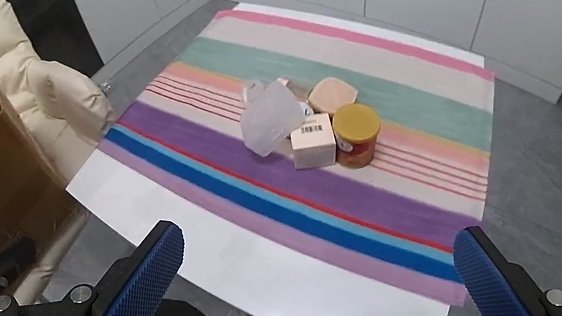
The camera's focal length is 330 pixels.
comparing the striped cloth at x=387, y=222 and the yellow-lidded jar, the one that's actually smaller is the yellow-lidded jar.
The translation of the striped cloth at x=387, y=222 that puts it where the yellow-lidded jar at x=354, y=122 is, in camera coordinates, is 3.7 cm left, 11.8 cm up and 1.8 cm forward.
